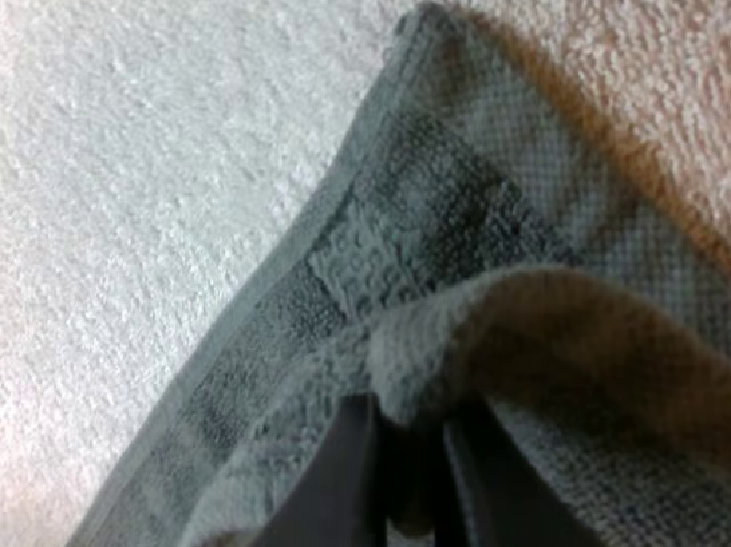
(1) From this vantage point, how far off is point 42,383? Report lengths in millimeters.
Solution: Approx. 300 millimeters
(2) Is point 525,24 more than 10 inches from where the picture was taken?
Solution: No
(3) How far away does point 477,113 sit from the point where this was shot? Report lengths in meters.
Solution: Approx. 0.162 meters
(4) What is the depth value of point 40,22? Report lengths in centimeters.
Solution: Approx. 23.3 centimeters
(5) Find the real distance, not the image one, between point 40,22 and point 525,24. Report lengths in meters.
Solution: Approx. 0.150 meters
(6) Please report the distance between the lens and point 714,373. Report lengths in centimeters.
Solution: Approx. 14.5 centimeters
